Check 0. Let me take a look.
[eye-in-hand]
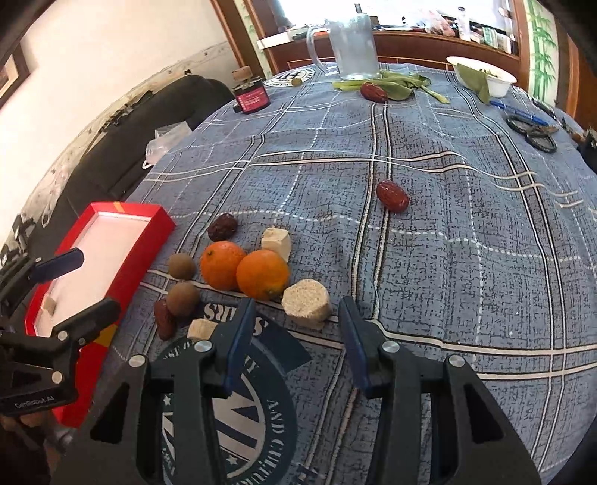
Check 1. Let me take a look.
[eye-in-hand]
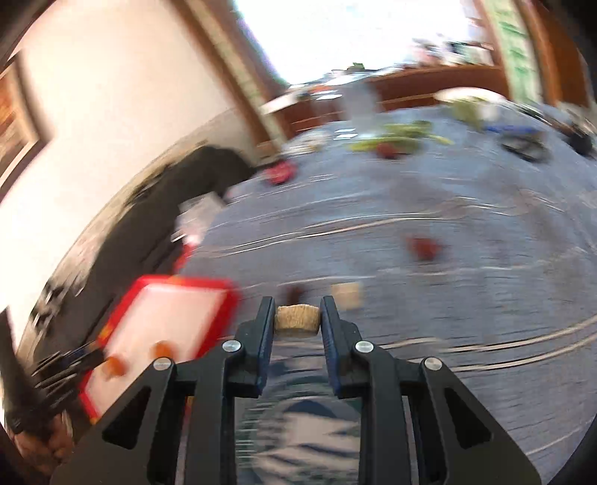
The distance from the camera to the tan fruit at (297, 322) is 11.1 centimeters.
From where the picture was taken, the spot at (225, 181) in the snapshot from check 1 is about 124.1 centimeters away.
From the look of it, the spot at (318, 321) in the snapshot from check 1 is 11.2 centimeters from the camera.
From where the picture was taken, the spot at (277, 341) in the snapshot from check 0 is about 12.3 centimeters away.
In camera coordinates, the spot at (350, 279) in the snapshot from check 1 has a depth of 21.0 centimeters.
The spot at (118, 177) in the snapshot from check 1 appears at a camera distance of 98.5 centimeters.
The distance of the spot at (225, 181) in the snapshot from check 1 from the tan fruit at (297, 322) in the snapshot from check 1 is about 126.8 centimeters.
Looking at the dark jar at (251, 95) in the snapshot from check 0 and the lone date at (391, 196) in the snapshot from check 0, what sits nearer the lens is the lone date.
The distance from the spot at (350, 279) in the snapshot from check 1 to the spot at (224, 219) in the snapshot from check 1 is 32.0 centimeters.
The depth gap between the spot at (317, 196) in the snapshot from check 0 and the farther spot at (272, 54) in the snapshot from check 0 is 71.8 centimeters.
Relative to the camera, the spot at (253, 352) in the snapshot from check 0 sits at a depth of 12.2 centimeters.
